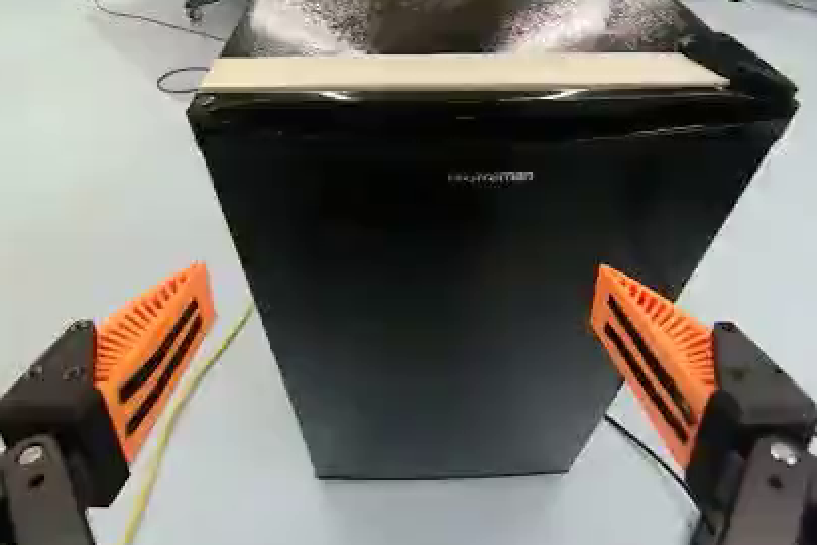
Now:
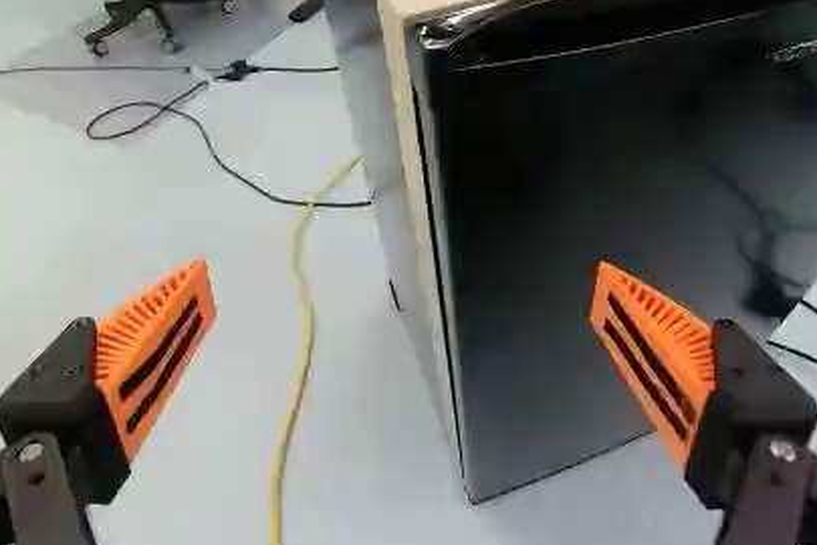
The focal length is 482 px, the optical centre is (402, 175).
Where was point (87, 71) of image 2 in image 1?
[178, 31]
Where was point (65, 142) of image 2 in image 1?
[138, 86]
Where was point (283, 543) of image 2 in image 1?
[164, 454]
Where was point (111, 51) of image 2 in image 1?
[203, 19]
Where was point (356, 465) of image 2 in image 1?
[243, 416]
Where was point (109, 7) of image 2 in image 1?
out of view
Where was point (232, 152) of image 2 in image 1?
hidden
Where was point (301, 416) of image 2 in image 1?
[220, 363]
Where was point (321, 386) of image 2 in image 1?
[245, 345]
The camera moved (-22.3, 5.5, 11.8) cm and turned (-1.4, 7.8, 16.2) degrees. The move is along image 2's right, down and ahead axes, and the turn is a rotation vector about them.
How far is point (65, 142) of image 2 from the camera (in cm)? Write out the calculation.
Same point in image 1: (138, 86)
Lens distortion: small
Corrected for the turn = (138, 86) rotated by (1.4, -7.8, -16.2) degrees = (27, 160)
Parallax in x = 27 − 65 = -38 px
Pixels from centre = 27 − 402 = -375 px
Depth = (focal length × move right − pixels from centre × move ahead) ÷ parallax = (482 × (-22.3) − (-375) × 11.8) ÷ (-38) = (-10748.6 − (-4425)) ÷ (-38) = -6323.6 ÷ (-38) = 166.4 cm
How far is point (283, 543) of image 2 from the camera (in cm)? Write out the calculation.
Same point in image 1: (164, 454)
Lens distortion: small
Corrected for the turn = (164, 454) rotated by (1.4, -7.8, -16.2) degrees = (175, 524)
Parallax in x = 175 − 283 = -108 px
Pixels from centre = 175 − 402 = -227 px
Depth = (focal length × move right − pixels from centre × move ahead) ÷ parallax = (482 × (-22.3) − (-227) × 11.8) ÷ (-108) = (-10748.6 − (-2678.6)) ÷ (-108) = -8070 ÷ (-108) = 74.7 cm
